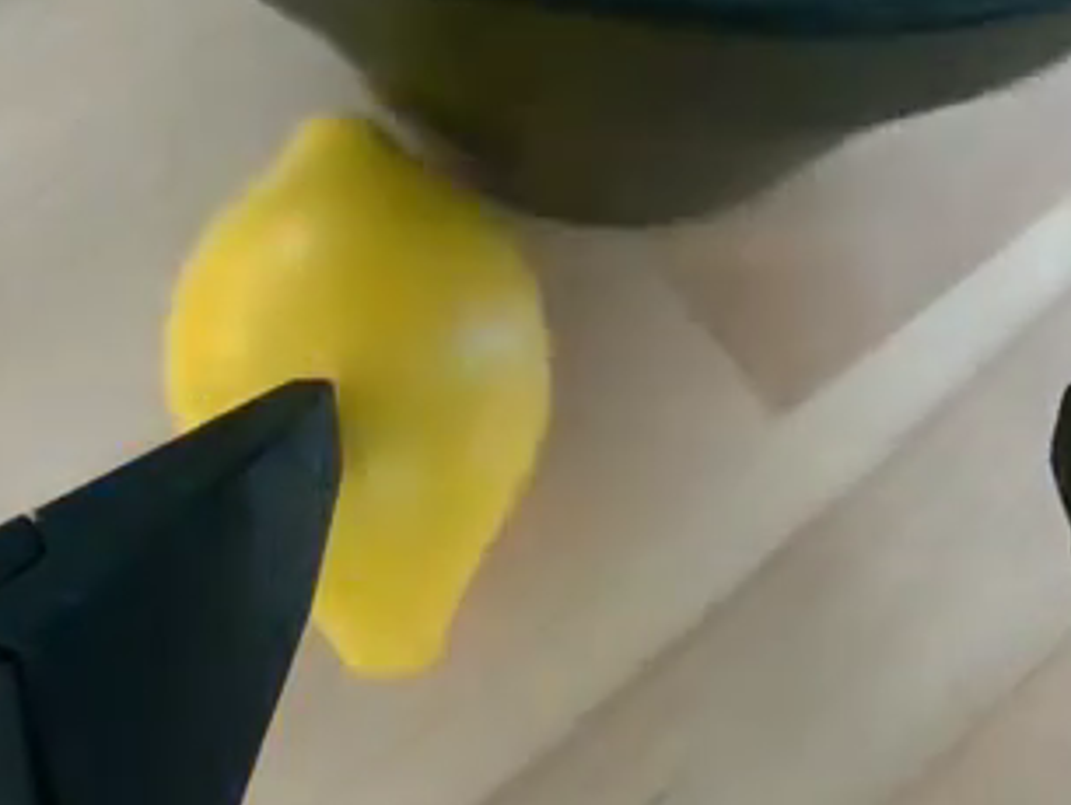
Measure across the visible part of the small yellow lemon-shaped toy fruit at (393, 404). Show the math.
Actual size ≈ 5.2 cm
Opposite edges: (249, 192), (488, 542)
Size in pixels = √((488 - 249)² + (542 - 192)²) = 424 px
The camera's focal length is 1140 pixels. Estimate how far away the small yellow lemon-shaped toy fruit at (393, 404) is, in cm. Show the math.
Depth = focal length · actual size / size in pixels = 1140 · 5.2 / 424 = 14.0 cm
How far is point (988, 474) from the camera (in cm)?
16.2
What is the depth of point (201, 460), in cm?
8.7
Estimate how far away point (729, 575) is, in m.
0.156
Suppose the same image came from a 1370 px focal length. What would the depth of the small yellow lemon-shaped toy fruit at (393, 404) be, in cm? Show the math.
Depth = focal length · actual size / size in pixels = 1370 · 5.2 / 424 = 16.8 cm
